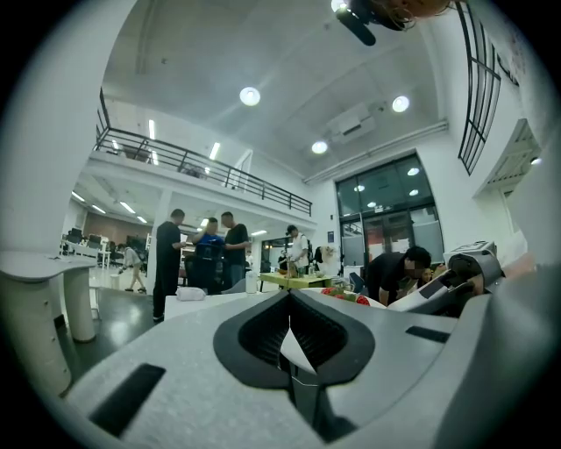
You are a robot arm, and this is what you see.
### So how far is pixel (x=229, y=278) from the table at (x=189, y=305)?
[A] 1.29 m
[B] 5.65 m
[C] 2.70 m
[A]

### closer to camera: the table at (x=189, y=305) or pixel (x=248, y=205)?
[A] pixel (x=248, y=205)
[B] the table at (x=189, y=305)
[B]

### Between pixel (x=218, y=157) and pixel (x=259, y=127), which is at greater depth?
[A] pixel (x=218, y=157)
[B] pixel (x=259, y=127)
[A]

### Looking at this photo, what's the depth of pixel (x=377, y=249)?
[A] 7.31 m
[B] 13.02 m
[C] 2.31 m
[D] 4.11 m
[D]

